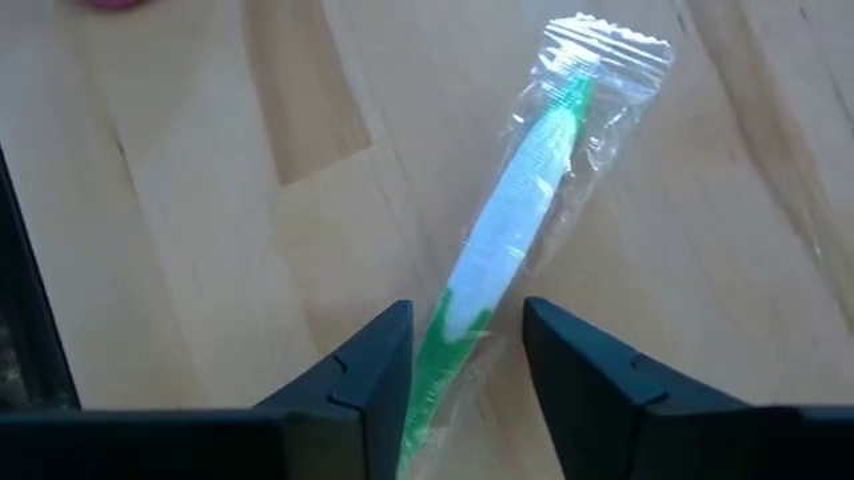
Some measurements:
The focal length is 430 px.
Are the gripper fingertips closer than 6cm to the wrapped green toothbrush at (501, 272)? Yes.
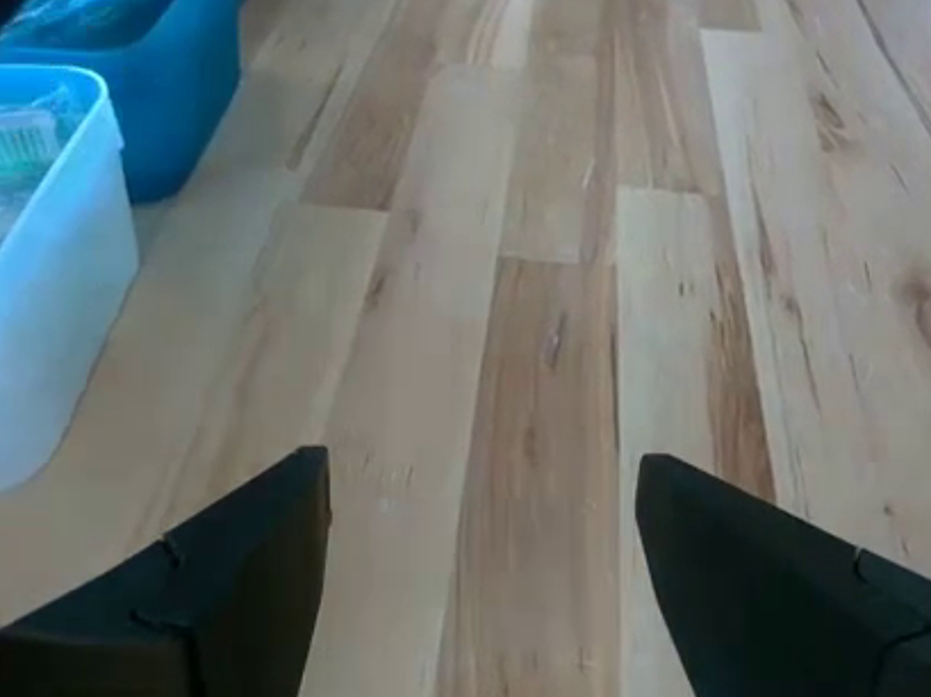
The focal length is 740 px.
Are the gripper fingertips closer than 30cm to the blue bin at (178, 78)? Yes.
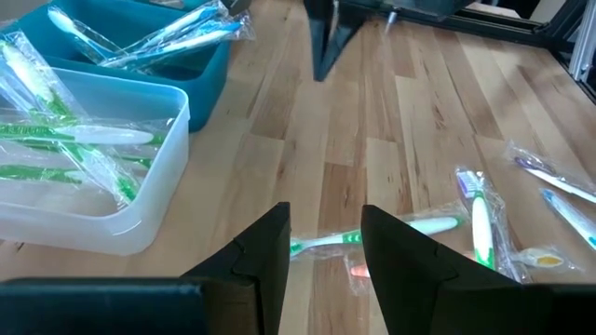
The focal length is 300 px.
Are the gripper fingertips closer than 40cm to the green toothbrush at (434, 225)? Yes.
